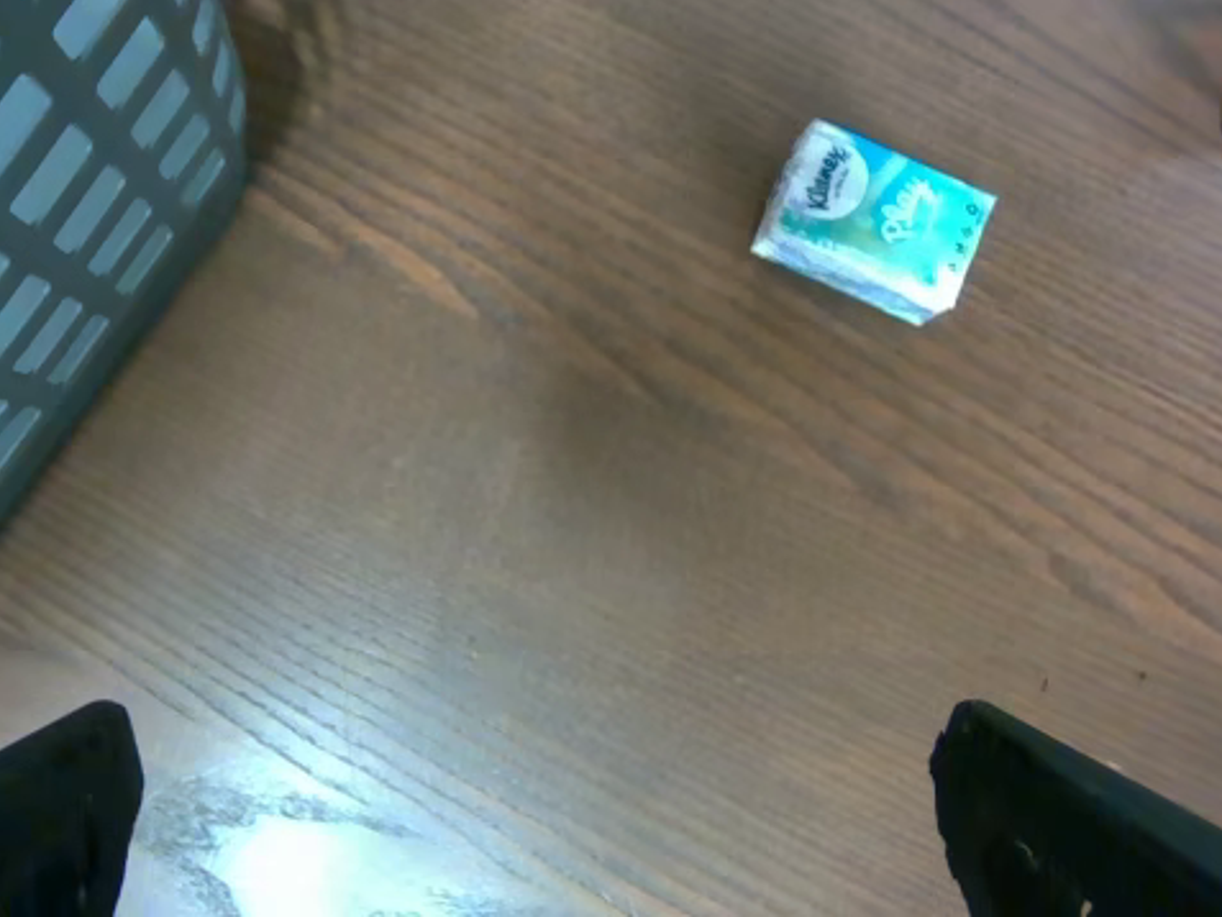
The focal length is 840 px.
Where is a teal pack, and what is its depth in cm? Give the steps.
Location: (872, 224)
Edge pixels: (779, 182), (968, 265)
Apparent size = sqrt((968 - 779)**2 + (265 - 182)**2) = 206 px
Actual size ~ 7.6 cm
Depth = focal length * actual size / apparent size = 840 * 7.6 / 206 = 31.0 cm
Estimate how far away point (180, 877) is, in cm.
29.8
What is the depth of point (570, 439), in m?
0.323
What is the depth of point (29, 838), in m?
0.078
